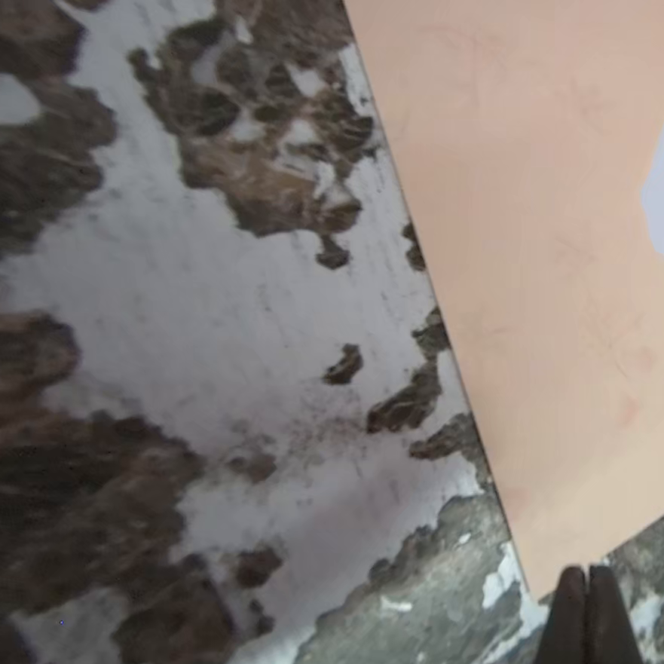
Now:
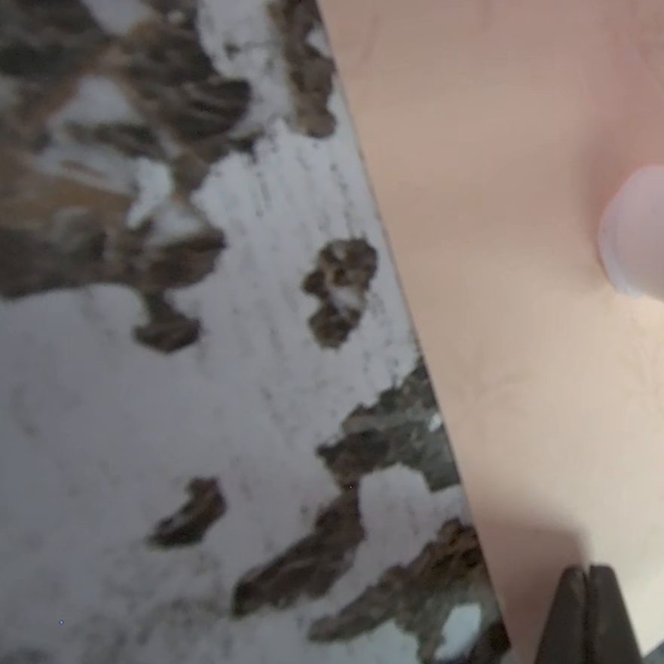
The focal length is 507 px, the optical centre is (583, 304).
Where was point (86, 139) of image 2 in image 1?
[294, 152]
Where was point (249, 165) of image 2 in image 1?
[372, 163]
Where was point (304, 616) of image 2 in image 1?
[406, 439]
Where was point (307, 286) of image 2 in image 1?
[405, 233]
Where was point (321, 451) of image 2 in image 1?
[414, 334]
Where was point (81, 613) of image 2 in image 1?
[289, 417]
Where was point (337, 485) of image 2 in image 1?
[424, 356]
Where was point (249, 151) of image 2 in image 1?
[372, 155]
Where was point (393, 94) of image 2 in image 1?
[449, 120]
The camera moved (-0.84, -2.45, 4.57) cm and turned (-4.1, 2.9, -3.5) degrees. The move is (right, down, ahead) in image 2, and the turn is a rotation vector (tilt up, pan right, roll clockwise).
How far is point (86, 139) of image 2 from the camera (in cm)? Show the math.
Match in image 1: (294, 152)
Lens distortion: small, but non-square pixels can throw off triangulation
Estimated depth ≈ 5.8 cm
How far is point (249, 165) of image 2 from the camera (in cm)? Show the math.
Match in image 1: (372, 163)
Lens distortion: small, but non-square pixels can throw off triangulation
Estimated depth ≈ 6.6 cm
